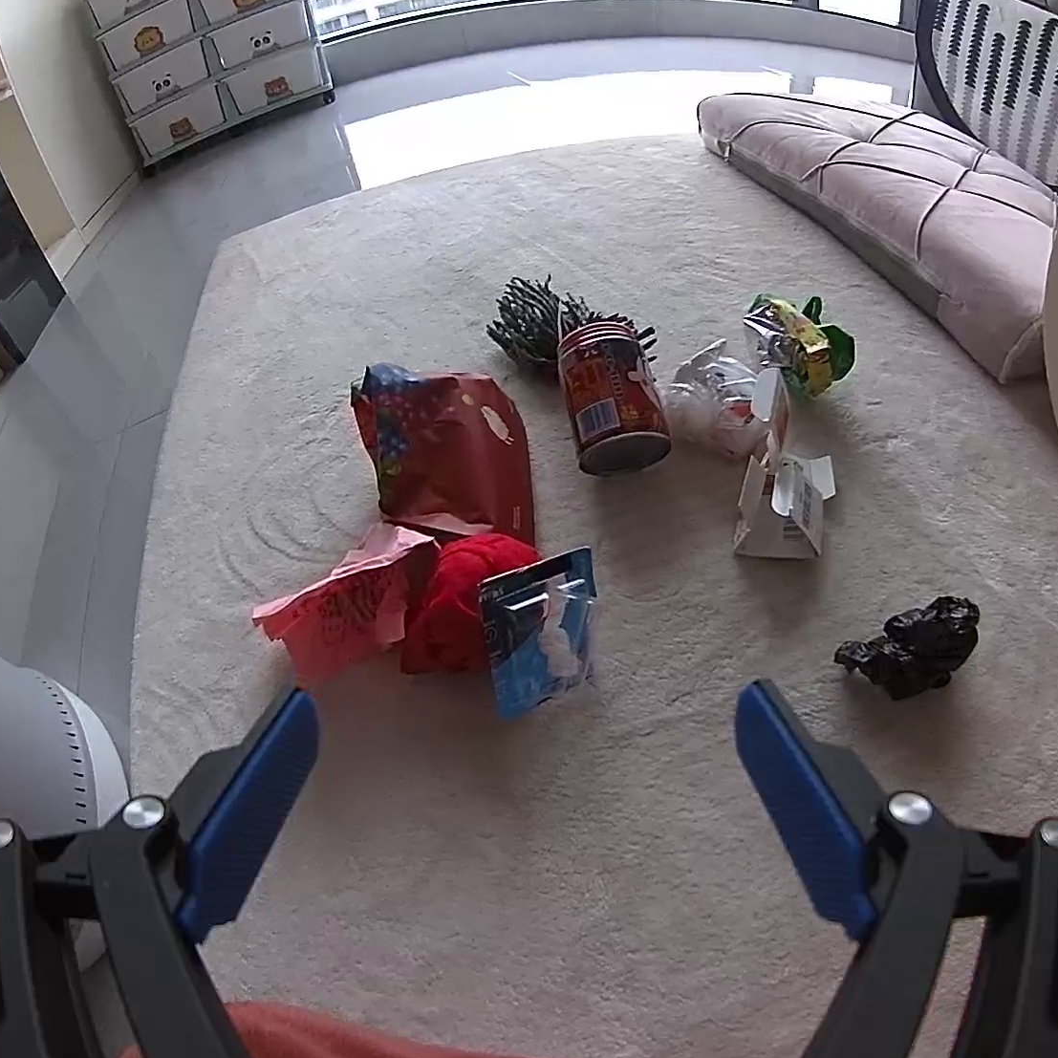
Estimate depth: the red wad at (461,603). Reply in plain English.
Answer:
From the viewpoint of this photo, the red wad at (461,603) is 28.2 centimetres away.
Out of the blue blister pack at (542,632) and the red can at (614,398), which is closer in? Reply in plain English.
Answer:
The nearer to the camera, of the blue blister pack at (542,632) and the red can at (614,398), is the blue blister pack.
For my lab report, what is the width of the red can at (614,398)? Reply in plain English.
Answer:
The breadth of the red can at (614,398) is about 5.9 centimetres.
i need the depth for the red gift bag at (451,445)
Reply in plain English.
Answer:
From the viewpoint of this photo, the red gift bag at (451,445) is 36.7 centimetres away.
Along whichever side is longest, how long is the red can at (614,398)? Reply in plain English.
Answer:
The longest side of the red can at (614,398) is approximately 10.2 centimetres.
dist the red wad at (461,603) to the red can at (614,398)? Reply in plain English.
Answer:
From the red wad at (461,603) to the red can at (614,398) it is 16.5 centimetres.
